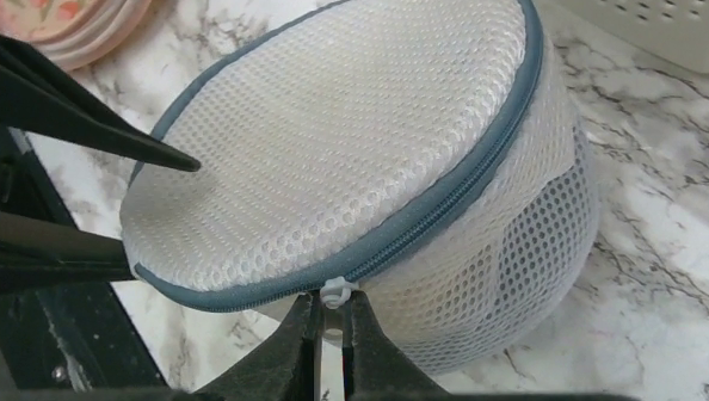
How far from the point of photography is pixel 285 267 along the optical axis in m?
0.14

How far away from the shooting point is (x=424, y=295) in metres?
0.16

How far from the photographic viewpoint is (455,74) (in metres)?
0.16

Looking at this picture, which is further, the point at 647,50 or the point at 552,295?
the point at 647,50

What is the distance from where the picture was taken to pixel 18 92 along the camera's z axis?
14.4cm

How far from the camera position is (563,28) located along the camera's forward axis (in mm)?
282

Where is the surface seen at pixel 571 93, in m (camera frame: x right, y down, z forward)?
(0.114, -0.056, 0.273)

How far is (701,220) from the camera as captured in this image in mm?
236

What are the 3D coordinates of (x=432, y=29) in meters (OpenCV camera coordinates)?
(0.027, -0.060, 0.185)

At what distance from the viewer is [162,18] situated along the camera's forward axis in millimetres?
424

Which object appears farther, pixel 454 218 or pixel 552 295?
pixel 552 295

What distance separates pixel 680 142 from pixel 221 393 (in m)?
0.25

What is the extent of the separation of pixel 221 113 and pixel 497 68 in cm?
11.2

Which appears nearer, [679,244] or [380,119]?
[380,119]

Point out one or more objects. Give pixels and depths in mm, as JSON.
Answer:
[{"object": "laundry bag", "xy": [350, 148], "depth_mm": 160}]

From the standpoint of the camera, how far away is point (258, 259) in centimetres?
14.4

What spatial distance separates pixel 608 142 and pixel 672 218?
4.8 cm

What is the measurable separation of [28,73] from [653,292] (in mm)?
270
